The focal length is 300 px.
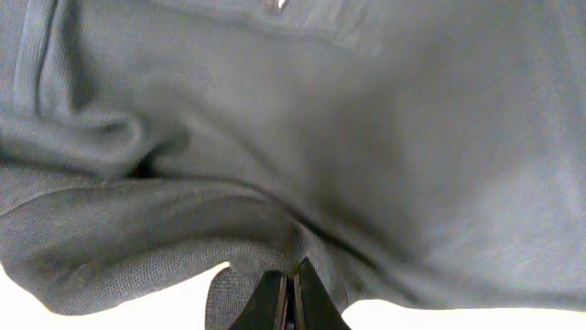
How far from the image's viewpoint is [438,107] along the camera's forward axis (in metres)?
0.200

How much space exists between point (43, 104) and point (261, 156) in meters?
0.103

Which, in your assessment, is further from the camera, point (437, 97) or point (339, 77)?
point (437, 97)

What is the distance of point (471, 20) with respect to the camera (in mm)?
189

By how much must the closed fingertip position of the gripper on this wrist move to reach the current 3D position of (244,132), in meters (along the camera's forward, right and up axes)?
(0.068, -0.026, 0.052)

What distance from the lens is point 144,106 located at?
0.146 meters

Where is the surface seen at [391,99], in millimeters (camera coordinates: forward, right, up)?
(187, 62, 42)

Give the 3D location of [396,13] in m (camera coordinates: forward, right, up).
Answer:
(0.172, 0.060, 0.089)

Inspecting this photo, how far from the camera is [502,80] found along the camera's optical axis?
210 mm

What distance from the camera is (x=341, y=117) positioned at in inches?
7.09

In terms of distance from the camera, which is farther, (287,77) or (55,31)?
(287,77)

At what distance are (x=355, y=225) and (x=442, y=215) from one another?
0.073m

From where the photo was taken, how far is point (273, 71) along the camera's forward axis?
159mm

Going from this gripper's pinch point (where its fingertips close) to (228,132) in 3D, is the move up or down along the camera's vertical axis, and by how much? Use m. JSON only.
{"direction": "up", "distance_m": 0.052}

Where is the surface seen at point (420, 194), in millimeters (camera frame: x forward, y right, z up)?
(216, 93, -21)

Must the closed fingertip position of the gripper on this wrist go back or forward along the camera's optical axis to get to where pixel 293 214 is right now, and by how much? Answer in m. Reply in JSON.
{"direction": "forward", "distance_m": 0.090}

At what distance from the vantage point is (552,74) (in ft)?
0.733

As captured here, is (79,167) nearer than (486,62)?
Yes

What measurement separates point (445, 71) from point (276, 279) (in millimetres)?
181

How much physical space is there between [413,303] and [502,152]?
5.38 inches

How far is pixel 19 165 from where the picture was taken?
0.137m

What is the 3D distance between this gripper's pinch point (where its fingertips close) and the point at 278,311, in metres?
0.028

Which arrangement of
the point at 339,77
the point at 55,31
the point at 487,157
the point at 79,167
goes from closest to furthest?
the point at 55,31 → the point at 79,167 → the point at 339,77 → the point at 487,157

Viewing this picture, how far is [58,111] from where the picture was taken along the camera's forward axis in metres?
0.131

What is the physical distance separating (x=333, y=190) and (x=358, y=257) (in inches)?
2.23

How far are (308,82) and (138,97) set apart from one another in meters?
0.088

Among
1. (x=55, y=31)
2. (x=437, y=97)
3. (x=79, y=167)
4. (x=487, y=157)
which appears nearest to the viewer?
(x=55, y=31)
